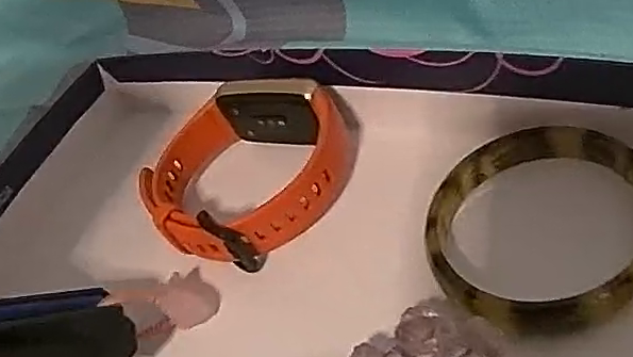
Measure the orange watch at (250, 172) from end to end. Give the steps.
Actual span ≈ 6.7 cm
Endpoints: (176, 247), (330, 92)
Span in the image = √((330 − 176)² + (247 − 92)²) = 218 px
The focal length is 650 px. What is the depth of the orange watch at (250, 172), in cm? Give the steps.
Depth = focal length × actual span / span in the image = 650 × 6.7 / 218 = 20.0 cm
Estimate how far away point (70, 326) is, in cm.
14.9
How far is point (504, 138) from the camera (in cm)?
17.7
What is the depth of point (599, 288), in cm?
14.1
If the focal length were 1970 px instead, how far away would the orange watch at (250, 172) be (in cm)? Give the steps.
Depth = focal length × actual span / span in the image = 1970 × 6.7 / 218 = 60.5 cm
